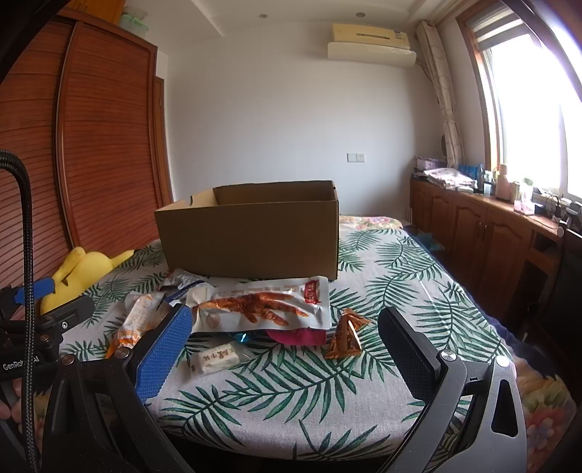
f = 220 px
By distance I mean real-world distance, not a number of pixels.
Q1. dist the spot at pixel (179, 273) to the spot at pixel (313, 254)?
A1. Approx. 22 centimetres.

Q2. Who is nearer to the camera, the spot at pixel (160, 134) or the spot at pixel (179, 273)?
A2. The spot at pixel (179, 273).

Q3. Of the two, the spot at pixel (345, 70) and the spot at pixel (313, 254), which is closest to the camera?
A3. The spot at pixel (313, 254).

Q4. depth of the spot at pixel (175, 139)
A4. Approx. 204 centimetres.

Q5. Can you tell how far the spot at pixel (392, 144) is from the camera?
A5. Approx. 189 centimetres.

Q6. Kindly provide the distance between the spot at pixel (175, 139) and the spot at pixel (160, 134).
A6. Approx. 19 centimetres.

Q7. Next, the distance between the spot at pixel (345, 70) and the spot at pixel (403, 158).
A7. Approx. 107 centimetres.

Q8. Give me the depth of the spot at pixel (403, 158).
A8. Approx. 192 centimetres.

